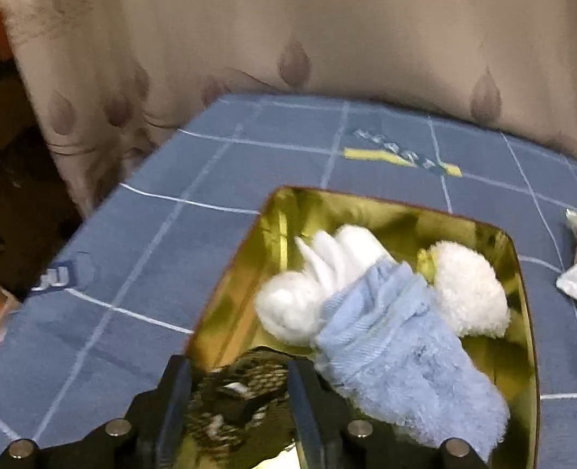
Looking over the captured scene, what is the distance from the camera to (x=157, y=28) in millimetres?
414

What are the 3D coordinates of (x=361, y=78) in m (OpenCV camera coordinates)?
(0.111, -0.227, 0.437)

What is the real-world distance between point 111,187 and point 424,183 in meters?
0.612

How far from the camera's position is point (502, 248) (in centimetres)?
19.6

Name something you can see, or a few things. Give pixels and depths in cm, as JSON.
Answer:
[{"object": "blue towel", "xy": [400, 362], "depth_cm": 13.7}, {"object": "gold tin", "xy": [520, 334], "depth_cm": 15.1}, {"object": "white fluffy ball", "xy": [468, 289], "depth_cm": 16.8}, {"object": "dark patterned cloth", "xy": [238, 404], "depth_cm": 14.3}]

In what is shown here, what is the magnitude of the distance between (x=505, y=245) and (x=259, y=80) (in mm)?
432

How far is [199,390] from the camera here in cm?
15.1

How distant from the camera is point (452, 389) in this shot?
13.4cm

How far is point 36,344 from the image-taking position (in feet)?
0.603

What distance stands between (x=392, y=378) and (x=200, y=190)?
24.8 cm

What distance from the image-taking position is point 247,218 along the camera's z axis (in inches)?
11.23

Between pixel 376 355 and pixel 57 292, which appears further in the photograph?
pixel 57 292

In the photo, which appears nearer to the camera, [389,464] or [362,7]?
[389,464]

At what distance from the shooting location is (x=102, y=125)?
55.3 cm

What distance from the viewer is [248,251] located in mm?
196

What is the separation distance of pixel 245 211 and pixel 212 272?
7.4 centimetres

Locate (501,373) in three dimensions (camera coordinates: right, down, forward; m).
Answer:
(0.135, 0.078, 0.161)

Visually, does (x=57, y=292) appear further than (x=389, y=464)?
Yes
